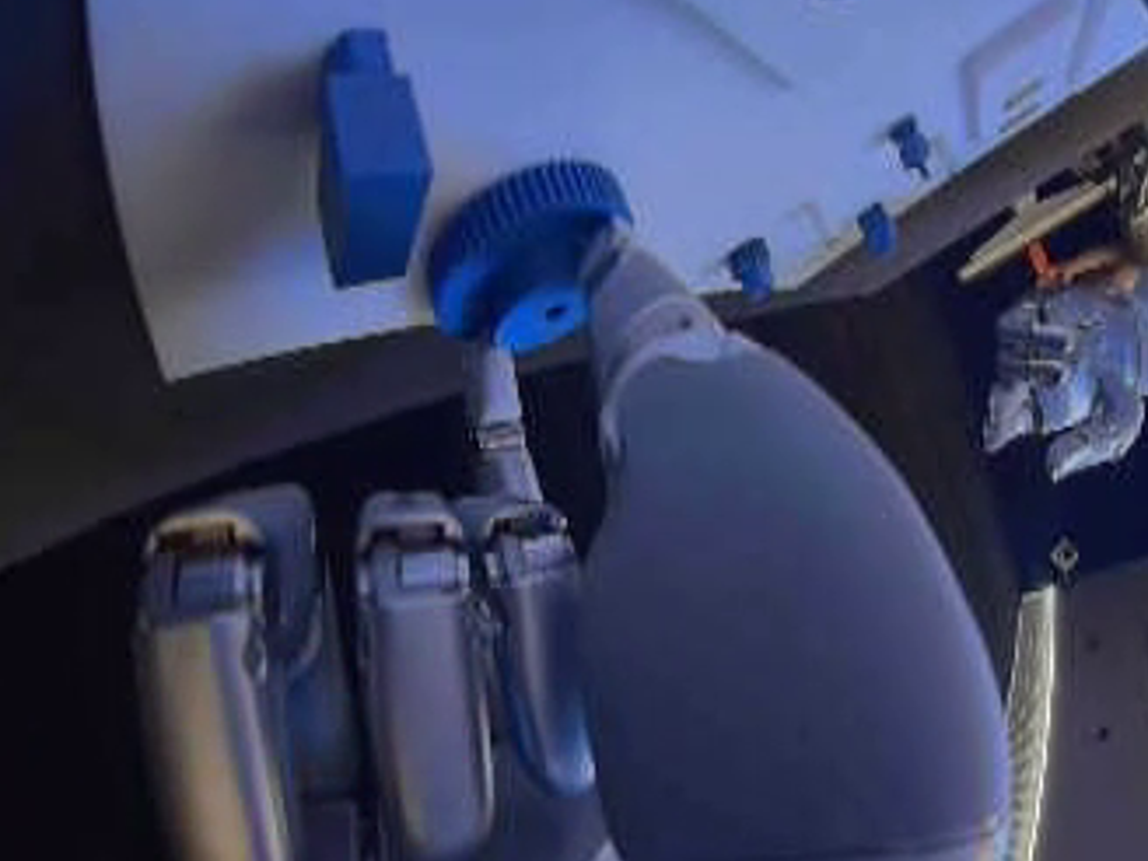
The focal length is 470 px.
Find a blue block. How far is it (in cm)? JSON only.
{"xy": [372, 159], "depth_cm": 5.1}
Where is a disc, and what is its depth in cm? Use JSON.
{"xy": [530, 250], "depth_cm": 12.0}
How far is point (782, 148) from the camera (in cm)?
15.1
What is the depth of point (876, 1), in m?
0.091
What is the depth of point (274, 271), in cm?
9.2
